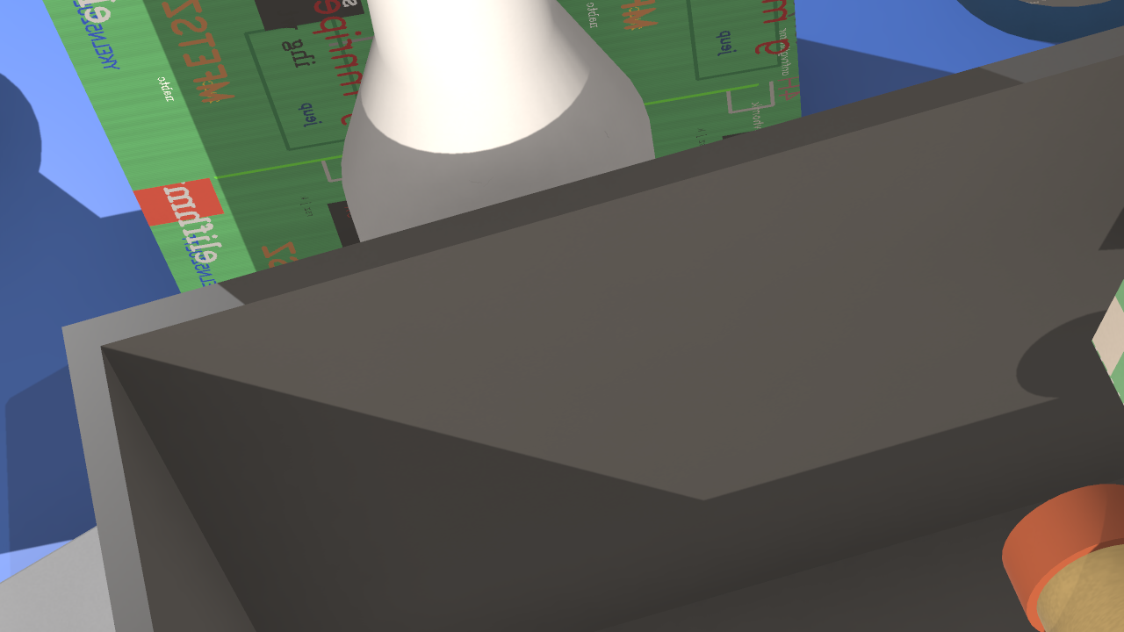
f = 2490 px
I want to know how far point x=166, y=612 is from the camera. ~41.3 cm
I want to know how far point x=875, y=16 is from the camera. ~65.3 cm
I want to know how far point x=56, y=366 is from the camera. ~62.7 cm
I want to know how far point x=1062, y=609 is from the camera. ~45.8 cm
